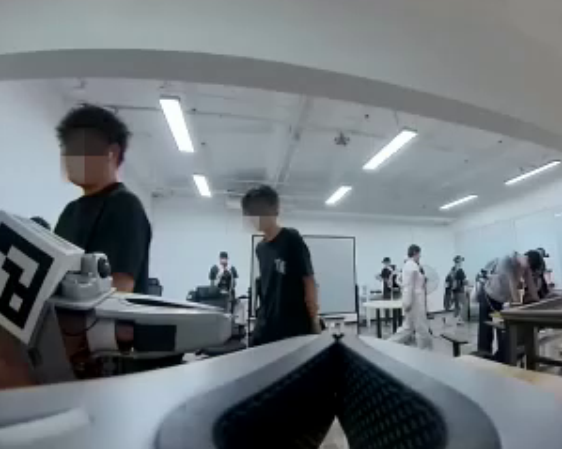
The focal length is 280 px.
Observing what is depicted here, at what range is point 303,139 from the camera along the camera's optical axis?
486.4 cm

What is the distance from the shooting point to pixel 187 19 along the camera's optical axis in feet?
3.732

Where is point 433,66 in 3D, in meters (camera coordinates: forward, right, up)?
(1.278, 0.813, 0.880)

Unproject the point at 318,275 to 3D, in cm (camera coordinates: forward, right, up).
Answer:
(327.6, 42.5, -59.4)

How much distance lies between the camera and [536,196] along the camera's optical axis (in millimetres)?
4499

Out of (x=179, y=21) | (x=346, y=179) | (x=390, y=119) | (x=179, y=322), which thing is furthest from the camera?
(x=346, y=179)

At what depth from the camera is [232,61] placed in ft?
3.805

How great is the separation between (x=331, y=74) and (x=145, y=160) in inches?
204.49

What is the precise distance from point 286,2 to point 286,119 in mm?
2788

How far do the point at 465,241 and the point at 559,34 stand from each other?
17.608ft

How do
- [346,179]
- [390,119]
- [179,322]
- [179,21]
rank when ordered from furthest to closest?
[346,179]
[390,119]
[179,21]
[179,322]

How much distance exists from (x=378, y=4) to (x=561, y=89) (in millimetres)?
1784

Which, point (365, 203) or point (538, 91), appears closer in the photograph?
point (538, 91)

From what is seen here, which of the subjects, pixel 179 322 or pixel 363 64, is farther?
pixel 363 64

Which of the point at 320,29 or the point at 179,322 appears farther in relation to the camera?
the point at 320,29

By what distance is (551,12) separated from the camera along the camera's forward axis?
164.4 cm

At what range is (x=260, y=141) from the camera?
15.485 feet

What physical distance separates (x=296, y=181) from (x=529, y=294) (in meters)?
5.048

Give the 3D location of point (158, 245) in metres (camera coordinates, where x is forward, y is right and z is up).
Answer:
(6.676, -2.876, -0.498)

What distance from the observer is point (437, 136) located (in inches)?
174.15

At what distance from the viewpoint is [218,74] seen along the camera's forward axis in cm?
125.5

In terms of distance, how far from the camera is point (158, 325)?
0.197 meters

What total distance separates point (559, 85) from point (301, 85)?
2.247m
